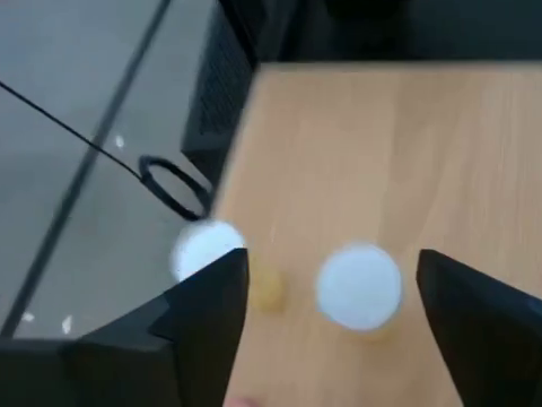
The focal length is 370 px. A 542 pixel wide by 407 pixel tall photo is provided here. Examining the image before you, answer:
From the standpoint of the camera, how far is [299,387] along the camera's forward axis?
15.6cm

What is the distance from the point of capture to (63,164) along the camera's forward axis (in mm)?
1513

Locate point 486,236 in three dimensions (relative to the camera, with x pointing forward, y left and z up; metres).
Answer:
(0.160, -0.099, -0.015)

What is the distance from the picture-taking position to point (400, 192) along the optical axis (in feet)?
0.59

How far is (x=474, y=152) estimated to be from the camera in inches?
6.98

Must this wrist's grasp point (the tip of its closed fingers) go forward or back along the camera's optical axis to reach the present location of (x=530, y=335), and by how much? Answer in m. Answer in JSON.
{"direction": "back", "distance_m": 0.050}

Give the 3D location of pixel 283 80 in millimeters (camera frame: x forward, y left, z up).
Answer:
(232, -9, 77)

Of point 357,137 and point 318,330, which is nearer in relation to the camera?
point 318,330

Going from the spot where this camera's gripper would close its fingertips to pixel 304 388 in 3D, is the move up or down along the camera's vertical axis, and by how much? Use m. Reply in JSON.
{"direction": "down", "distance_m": 0.060}

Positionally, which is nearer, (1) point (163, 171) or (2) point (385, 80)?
(2) point (385, 80)

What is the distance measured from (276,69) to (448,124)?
0.372 feet

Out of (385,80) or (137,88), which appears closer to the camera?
(385,80)

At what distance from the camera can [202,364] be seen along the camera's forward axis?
72 mm

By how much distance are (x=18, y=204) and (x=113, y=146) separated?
0.43 m

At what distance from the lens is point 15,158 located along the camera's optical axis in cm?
161.0

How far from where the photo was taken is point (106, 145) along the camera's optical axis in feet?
4.83

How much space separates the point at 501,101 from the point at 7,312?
1548 mm

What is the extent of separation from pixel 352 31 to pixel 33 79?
1.96 metres

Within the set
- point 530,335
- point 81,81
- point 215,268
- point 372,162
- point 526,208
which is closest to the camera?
point 530,335

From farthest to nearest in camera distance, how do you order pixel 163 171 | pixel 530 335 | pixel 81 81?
pixel 81 81 → pixel 163 171 → pixel 530 335

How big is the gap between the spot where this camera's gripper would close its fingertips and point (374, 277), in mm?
13

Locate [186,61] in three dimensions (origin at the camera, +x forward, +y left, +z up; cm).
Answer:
(154.3, 34.4, 58.6)

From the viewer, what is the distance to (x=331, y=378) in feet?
0.51

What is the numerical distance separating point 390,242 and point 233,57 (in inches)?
25.04

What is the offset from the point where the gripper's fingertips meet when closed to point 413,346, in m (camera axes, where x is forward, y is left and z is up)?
(0.042, -0.042, -0.041)

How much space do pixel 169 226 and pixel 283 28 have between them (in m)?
1.03

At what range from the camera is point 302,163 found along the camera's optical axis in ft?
0.67
